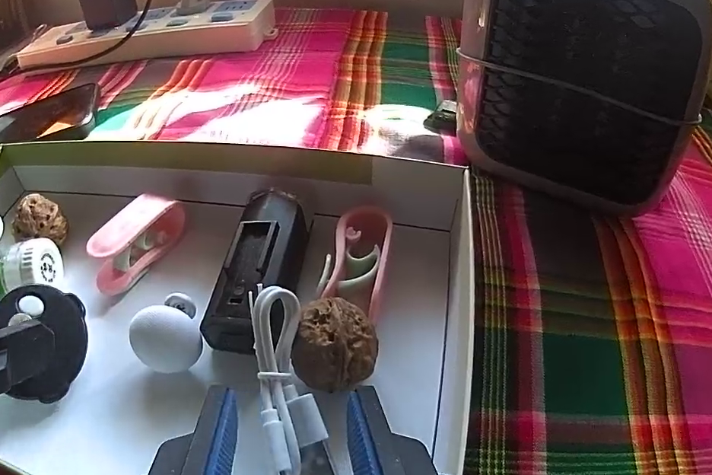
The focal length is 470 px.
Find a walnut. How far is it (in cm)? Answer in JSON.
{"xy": [335, 350], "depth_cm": 13.7}
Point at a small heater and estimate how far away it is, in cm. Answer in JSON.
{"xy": [588, 30], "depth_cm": 13.6}
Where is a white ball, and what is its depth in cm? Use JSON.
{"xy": [166, 340], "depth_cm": 15.0}
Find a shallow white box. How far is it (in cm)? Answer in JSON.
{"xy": [85, 443], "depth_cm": 14.7}
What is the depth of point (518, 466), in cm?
12.9
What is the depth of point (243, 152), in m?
0.188
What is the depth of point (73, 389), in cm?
16.0
